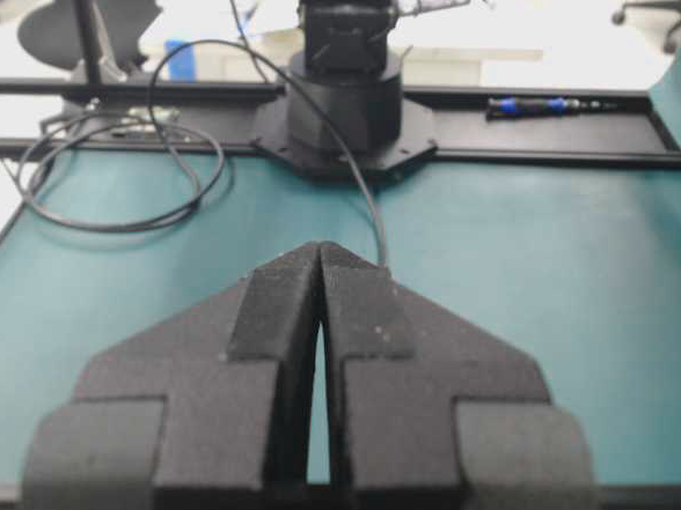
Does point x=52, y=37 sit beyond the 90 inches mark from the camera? No
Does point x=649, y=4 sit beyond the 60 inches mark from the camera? Yes
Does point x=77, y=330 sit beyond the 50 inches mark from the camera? No
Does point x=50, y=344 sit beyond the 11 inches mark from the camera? Yes
